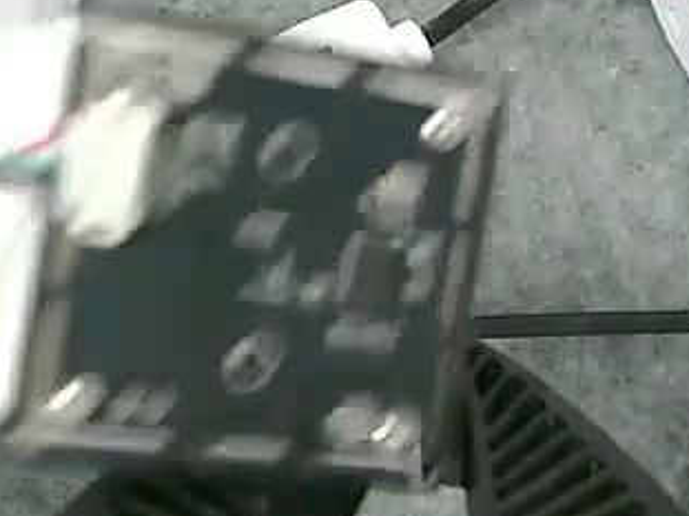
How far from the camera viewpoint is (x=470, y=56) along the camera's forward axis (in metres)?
0.243

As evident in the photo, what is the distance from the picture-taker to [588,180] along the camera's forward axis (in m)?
0.243

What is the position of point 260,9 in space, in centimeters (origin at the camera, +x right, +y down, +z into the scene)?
(-2.0, -6.0, 24.1)

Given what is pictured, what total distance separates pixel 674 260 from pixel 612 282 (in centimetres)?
1.7

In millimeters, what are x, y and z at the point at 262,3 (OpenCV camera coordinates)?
(-20, -61, 241)

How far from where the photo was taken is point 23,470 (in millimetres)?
230

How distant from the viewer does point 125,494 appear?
9.9 cm

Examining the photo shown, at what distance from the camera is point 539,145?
0.797ft

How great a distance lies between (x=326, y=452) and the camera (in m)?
0.097

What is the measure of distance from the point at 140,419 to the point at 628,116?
182mm

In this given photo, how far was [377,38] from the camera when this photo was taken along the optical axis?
0.738 feet

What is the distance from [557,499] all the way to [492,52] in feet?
0.542

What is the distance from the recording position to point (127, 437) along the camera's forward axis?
0.311 ft

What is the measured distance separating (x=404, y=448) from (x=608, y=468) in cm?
2.1

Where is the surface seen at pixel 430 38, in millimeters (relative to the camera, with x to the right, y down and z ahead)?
(21, -54, 241)

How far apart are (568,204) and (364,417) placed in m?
0.158

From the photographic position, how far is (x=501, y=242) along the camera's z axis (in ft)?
0.788
